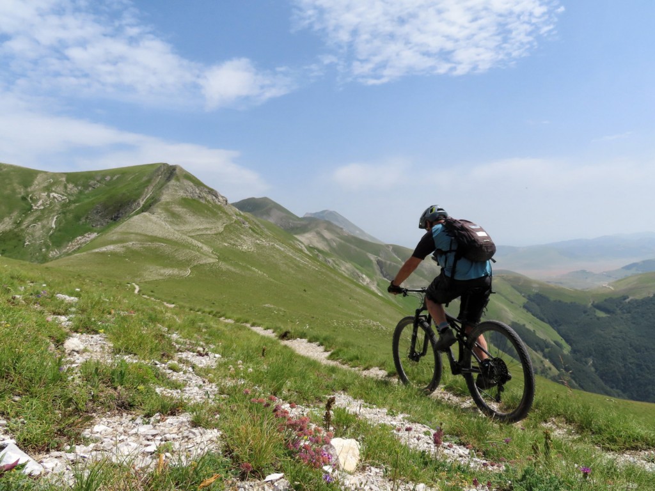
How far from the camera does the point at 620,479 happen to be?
12.3 ft

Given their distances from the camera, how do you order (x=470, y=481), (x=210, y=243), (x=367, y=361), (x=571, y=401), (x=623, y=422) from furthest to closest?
(x=210, y=243) → (x=367, y=361) → (x=571, y=401) → (x=623, y=422) → (x=470, y=481)

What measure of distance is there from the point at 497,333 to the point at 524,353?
840 mm

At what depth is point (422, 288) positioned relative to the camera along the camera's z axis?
8.46 metres

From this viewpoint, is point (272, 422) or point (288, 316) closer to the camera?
point (272, 422)

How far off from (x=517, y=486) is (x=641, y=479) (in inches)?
67.1

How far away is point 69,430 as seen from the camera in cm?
368

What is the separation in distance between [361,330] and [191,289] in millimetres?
20509

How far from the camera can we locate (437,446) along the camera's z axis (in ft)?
13.5

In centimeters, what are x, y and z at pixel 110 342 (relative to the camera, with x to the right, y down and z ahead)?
(-456, 205, 687)

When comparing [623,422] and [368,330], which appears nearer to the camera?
[623,422]

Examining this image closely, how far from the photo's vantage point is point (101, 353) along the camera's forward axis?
245 inches

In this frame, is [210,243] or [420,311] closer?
[420,311]

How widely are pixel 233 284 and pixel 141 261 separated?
14466mm

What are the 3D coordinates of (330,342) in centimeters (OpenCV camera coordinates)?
(14, 488, 1642)

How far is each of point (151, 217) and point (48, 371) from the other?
252 feet

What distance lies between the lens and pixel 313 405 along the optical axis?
241 inches

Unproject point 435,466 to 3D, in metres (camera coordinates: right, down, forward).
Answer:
(1.28, 2.62, 3.88)

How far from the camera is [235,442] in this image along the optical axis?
3588 mm

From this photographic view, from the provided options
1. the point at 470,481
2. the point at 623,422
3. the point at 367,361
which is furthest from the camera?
the point at 367,361

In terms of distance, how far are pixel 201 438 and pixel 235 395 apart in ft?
4.44

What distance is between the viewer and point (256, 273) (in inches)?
2208

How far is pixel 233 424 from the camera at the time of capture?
12.6 feet
